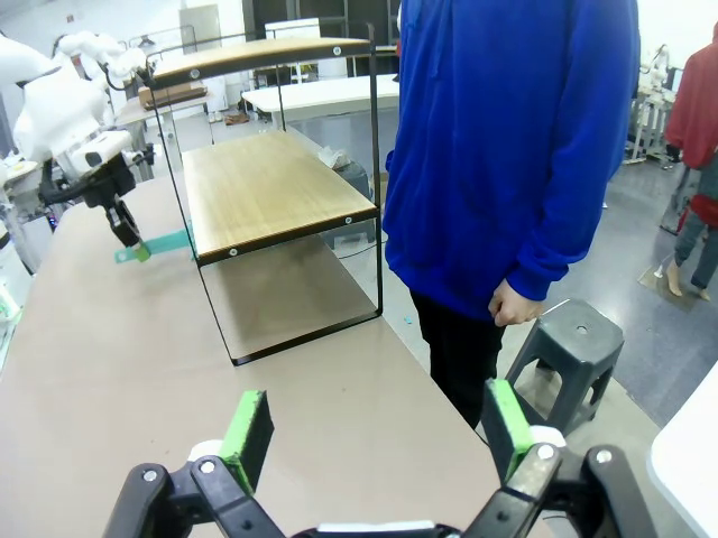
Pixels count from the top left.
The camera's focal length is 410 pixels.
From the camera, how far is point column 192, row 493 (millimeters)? 87 millimeters.
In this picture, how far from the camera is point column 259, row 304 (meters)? 0.577 meters.
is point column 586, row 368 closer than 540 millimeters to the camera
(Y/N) N.
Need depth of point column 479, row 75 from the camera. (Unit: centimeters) 46.2 centimeters.
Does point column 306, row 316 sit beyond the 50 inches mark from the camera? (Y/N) N.
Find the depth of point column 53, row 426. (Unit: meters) 0.389 meters.
